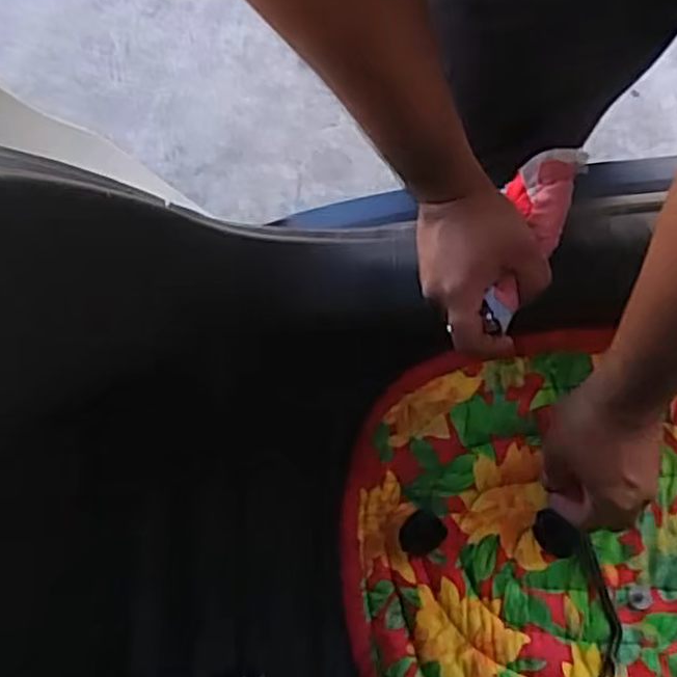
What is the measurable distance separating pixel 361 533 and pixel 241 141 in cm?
97.6

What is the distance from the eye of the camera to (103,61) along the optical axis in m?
1.545

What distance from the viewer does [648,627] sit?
622 millimetres

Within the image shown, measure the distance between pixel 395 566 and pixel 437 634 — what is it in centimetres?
6.4

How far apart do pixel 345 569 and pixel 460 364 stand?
0.203 m

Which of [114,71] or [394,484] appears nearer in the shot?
[394,484]

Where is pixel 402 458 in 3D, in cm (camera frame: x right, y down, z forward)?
(5.7, 10.4, 66.0)

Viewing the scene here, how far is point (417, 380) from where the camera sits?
65.7cm

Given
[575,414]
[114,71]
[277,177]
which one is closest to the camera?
[575,414]

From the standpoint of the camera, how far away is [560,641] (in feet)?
2.055

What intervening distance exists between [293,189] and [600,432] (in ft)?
3.146

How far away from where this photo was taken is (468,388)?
660 mm

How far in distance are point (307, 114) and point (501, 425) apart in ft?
3.017

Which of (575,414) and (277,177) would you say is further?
(277,177)

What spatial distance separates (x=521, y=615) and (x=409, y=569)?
98 mm

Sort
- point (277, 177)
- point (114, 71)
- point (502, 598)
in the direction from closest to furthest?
point (502, 598)
point (277, 177)
point (114, 71)

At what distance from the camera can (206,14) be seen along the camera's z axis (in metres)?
1.542

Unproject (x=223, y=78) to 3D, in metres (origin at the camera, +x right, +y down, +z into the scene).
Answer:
(-0.228, -0.523, 1.484)

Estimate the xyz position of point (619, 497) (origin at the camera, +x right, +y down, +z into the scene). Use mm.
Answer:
(198, 111, 530)

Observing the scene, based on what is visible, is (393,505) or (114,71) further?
(114,71)

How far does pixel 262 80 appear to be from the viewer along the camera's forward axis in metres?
1.454

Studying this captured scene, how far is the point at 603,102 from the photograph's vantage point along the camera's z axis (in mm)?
753

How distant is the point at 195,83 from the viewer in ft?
4.918
